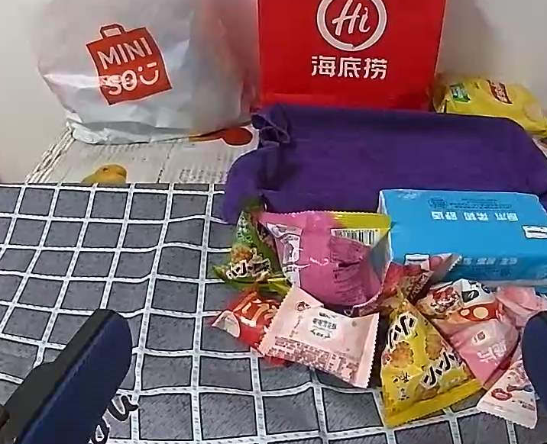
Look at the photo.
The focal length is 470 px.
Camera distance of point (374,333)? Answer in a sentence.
It's 0.310 meters away.
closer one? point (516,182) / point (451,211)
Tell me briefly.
Should be point (451,211).
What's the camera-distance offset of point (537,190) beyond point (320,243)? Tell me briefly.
0.112 meters more distance.
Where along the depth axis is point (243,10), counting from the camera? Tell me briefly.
Estimated at 0.611 meters.
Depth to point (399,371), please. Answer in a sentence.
It's about 0.287 meters away.
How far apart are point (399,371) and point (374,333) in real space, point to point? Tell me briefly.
~0.033 meters
